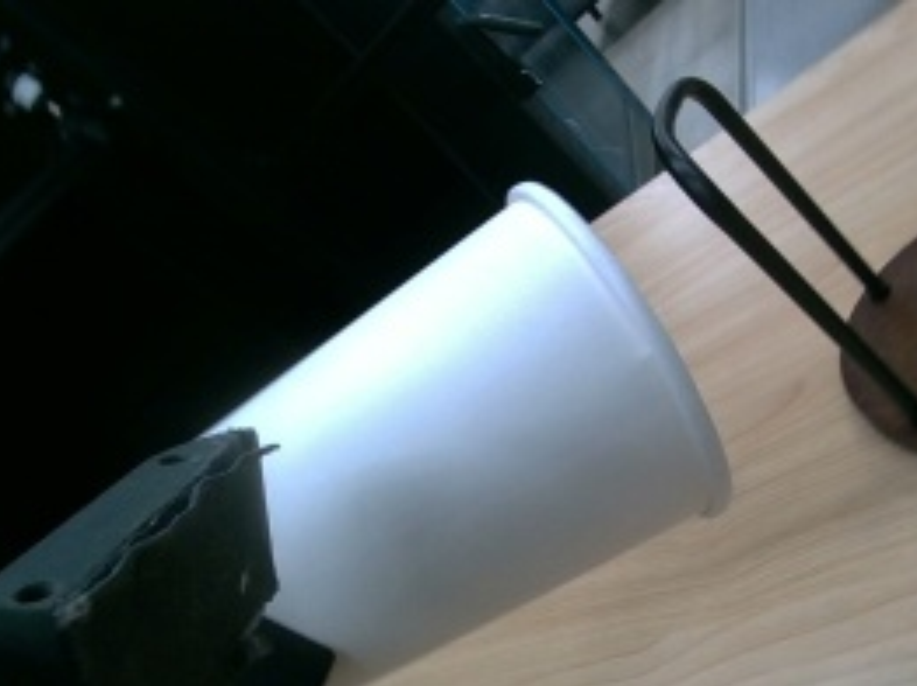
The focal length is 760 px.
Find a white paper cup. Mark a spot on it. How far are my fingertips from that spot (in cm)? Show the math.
Where the fingertips would meet: pixel (607, 464), depth ≈ 11.2 cm
White paper cup: pixel (491, 428), depth ≈ 12.1 cm
Forward = object depth - fingertip depth = 12.1 - 11.2 = 0.9 cm
Right of the fingertips ≈ -1.8 cm
Down from the fingertips ≈ -0.5 cm
Distance = √(forward² + right² + down²) = √(0.9² + (-1.8)² + (-0.5)²) = 2.1 cm
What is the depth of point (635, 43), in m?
3.035
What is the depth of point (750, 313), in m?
0.356
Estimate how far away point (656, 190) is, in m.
0.509
